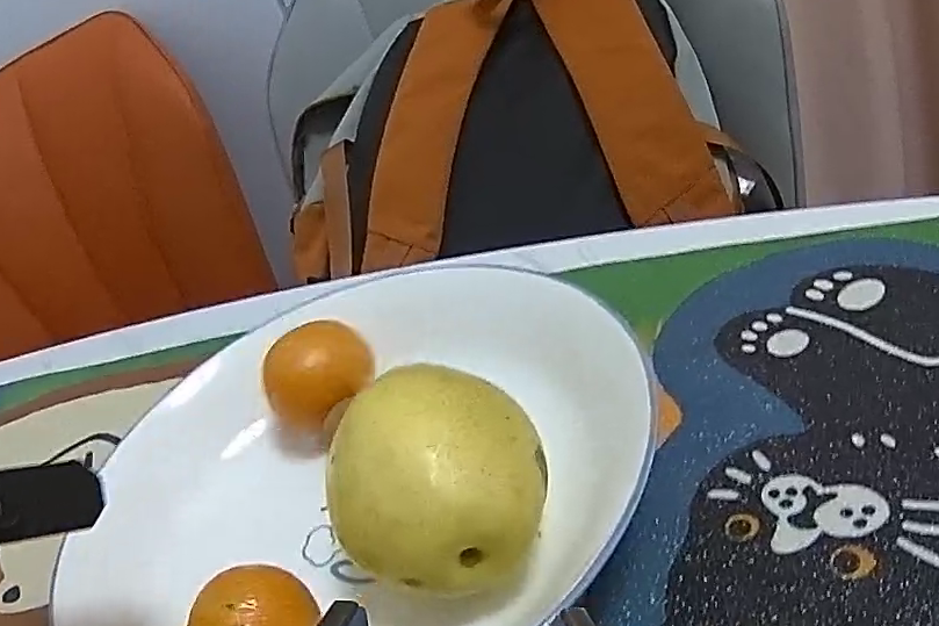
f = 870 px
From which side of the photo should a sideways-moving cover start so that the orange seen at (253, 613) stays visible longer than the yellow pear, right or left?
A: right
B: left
A: right
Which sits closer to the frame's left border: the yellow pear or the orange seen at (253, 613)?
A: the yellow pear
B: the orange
B: the orange
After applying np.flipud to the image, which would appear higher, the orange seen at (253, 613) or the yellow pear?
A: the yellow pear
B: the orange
B: the orange
